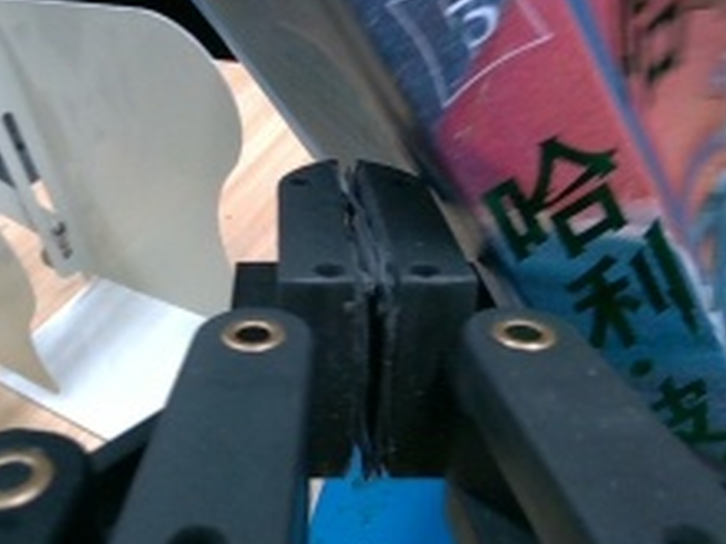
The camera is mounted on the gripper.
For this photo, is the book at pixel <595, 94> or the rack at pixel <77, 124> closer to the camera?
The book is nearer the lens.

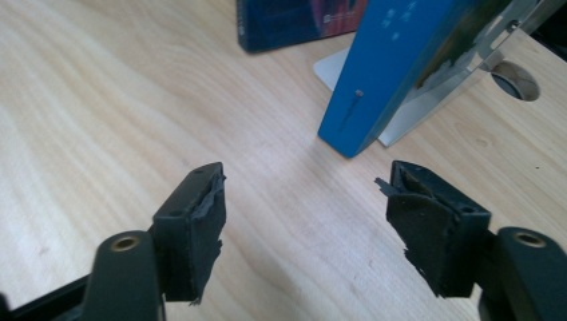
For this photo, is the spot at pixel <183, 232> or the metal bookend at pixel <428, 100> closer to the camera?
The spot at pixel <183, 232> is nearer the lens.

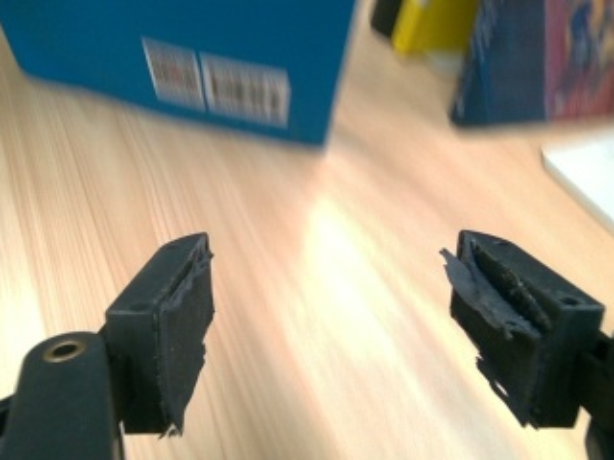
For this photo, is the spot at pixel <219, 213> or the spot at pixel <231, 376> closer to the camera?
The spot at pixel <231, 376> is nearer the lens.

